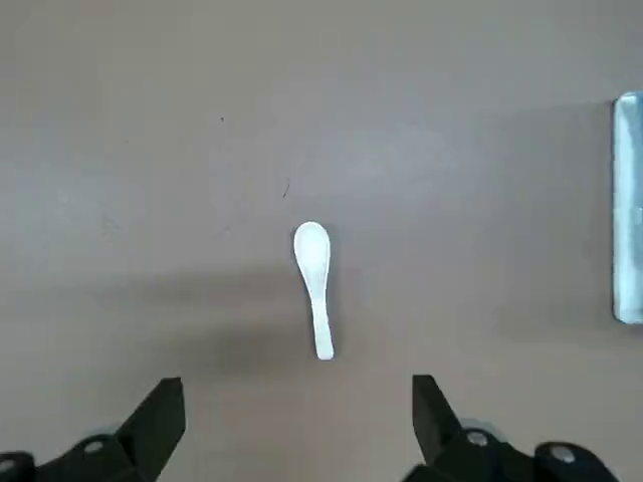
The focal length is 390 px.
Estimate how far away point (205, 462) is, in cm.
41.7
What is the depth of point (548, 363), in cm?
41.3
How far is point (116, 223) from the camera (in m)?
0.401
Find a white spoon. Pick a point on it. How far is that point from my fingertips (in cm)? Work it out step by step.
Where the fingertips would meet: pixel (301, 378), depth ~ 15.6 cm
White spoon: pixel (311, 236), depth ~ 39.1 cm
Forward = object depth - fingertip depth = 39.1 - 15.6 = 23.5 cm
Right of the fingertips ~ -0.2 cm
Down from the fingertips ~ -6.1 cm
Straight-line distance = sqrt(forward**2 + right**2 + down**2) = sqrt(23.5**2 + (-0.2)**2 + (-6.1)**2) = 24.3 cm
